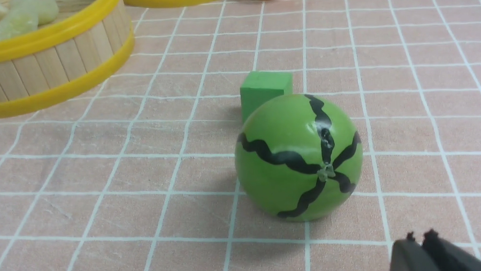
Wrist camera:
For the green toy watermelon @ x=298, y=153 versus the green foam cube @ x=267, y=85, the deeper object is the green foam cube.
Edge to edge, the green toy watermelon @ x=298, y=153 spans 0.07 meters.
